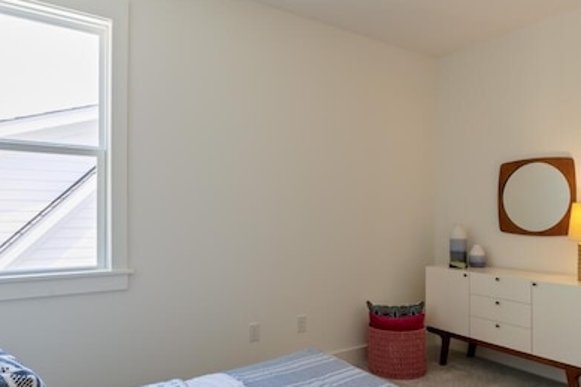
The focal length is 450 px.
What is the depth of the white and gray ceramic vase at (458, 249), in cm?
365.4
